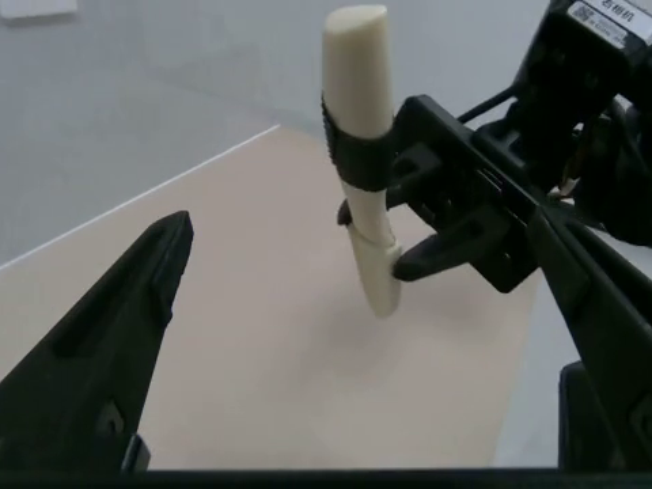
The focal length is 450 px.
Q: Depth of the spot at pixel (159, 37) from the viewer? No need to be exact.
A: Seen from the camera, the spot at pixel (159, 37) lies at a depth of 67 centimetres.
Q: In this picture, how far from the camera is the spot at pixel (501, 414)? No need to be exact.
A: The spot at pixel (501, 414) appears at a camera distance of 48 centimetres.
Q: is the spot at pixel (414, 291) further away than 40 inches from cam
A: No.
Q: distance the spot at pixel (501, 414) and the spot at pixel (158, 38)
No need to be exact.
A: Straight-line distance, the spot at pixel (501, 414) to the spot at pixel (158, 38): 69 centimetres.
